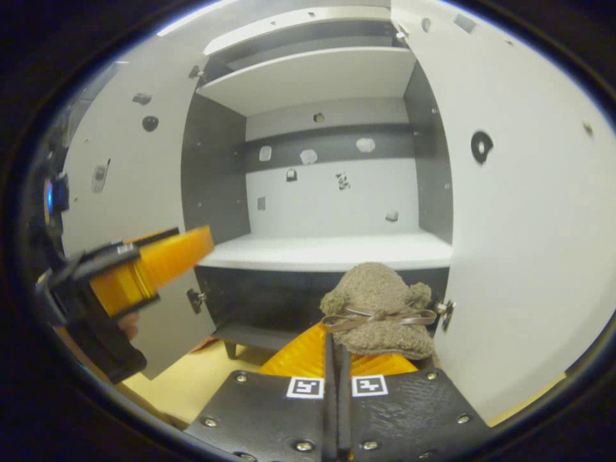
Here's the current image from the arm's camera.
Estimate how far from the lens the surface at (228, 120) is.
Somewhere near 47.5 centimeters.

Estimate how far from the lens the surface at (246, 178) is.
Somewhere near 60.0 centimeters.

Estimate how far from the lens the surface at (396, 260) is.
Somewhere near 27.4 centimeters.

Estimate how far from the lens the surface at (172, 283) is.
Somewhere near 30.1 centimeters.

Estimate how far from the lens the surface at (171, 191) is.
Somewhere near 31.4 centimeters.

